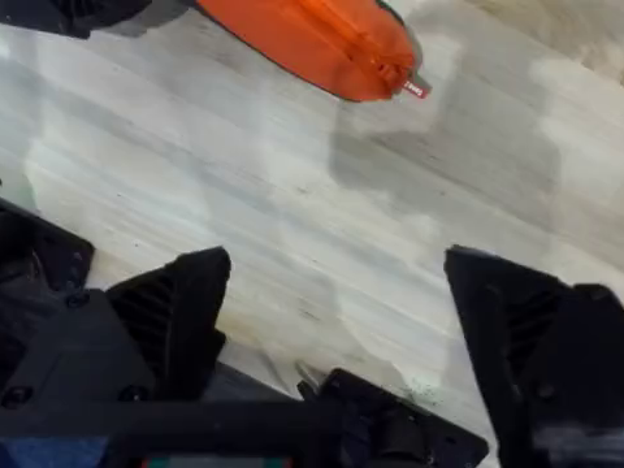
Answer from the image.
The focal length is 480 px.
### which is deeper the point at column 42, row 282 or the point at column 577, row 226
The point at column 42, row 282.

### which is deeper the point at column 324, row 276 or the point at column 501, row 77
The point at column 324, row 276.

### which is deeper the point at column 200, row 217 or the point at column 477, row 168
The point at column 200, row 217.

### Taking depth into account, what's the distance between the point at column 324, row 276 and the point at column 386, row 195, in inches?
4.3 inches.

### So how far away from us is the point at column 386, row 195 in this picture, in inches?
17.7 inches.

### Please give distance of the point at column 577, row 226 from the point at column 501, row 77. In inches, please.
6.1 inches.

